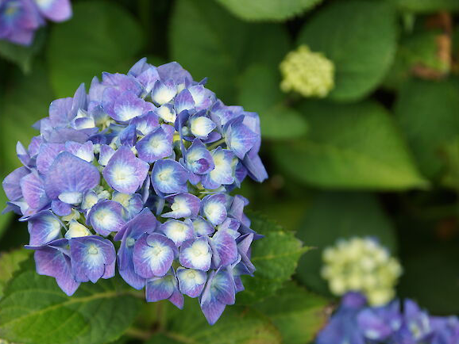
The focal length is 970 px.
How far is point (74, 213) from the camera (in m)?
0.54
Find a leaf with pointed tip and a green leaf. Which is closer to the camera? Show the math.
Leaf with pointed tip: pixel (63, 313), depth ≈ 59.7 cm
Green leaf: pixel (349, 149), depth ≈ 88.6 cm
Depths: 59.7 < 88.6
Closer to the camera: leaf with pointed tip
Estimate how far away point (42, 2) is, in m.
0.77
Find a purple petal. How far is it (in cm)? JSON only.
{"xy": [70, 175], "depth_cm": 52.3}
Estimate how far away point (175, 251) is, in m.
0.53
